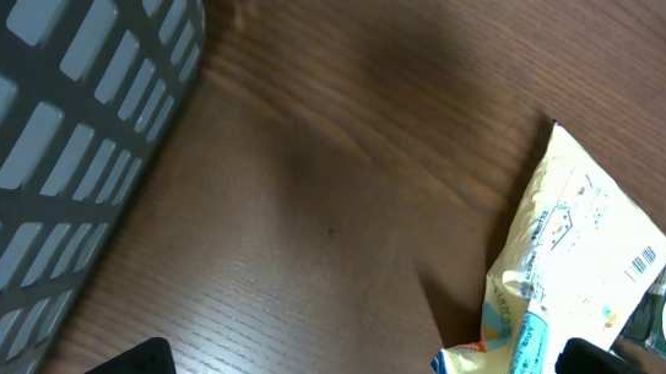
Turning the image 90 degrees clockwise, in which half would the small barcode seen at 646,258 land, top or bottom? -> bottom
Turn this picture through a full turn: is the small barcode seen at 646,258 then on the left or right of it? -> right
